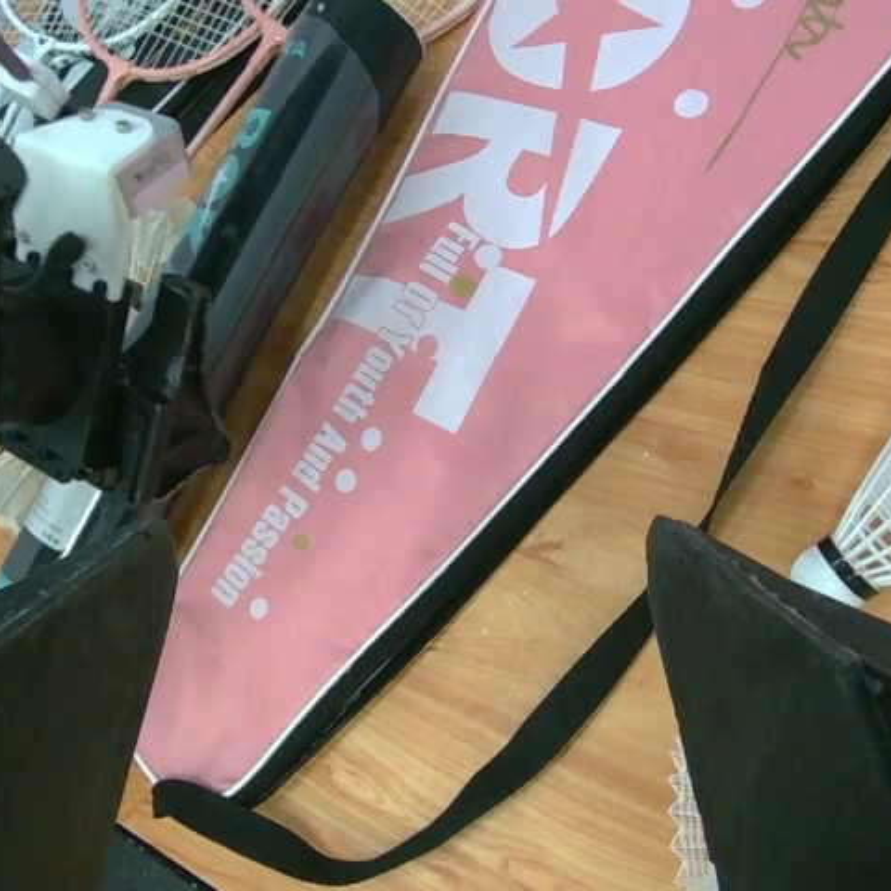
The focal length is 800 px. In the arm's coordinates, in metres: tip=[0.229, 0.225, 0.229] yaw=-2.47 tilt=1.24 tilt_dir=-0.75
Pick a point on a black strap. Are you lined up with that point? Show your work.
Black strap: pixel (208, 812)
Where the gripper would land if it went straight down: (613, 633)
Offset right in the image ≈ -0.184 m
Offset up in the image ≈ -0.074 m
Image right, in the arm's axes = (cos(yaw), sin(yaw)) = (cos(-2.47), sin(-2.47)) = (-0.783, -0.622)
Image up, in the arm's axes = (-sin(yaw), cos(yaw)) = (0.622, -0.783)
Move = offset right * image right + offset up * image up = -0.184 * (-0.783, -0.622) + (-0.074) * (0.622, -0.783) = (0.098, 0.172) m
Goal = tip + move = (0.229, 0.225) + (0.098, 0.172) = (0.327, 0.397) m
Distance to move = sqrt(0.098^2 + 0.172^2) = 0.198 m
Lined up (within 0.02 m)? 0.198 >= 0.02, so no
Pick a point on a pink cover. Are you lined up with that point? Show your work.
Pink cover: pixel (635, 112)
Where the gripper would land if it went straight down: (613, 633)
Offset right in the image ≈ 0.035 m
Offset up in the image ≈ 0.245 m
Image right, in the arm's axes = (cos(yaw), sin(yaw)) = (cos(-2.47), sin(-2.47)) = (-0.783, -0.622)
Image up, in the arm's axes = (-sin(yaw), cos(yaw)) = (0.622, -0.783)
Move = offset right * image right + offset up * image up = 0.035 * (-0.783, -0.622) + 0.245 * (0.622, -0.783) = (0.125, -0.214) m
Goal = tip + move = (0.229, 0.225) + (0.125, -0.214) = (0.354, 0.011) m
Distance to move = sqrt(0.125^2 + (-0.214)^2) = 0.248 m
Lined up (within 0.02 m)? 0.248 >= 0.02, so no
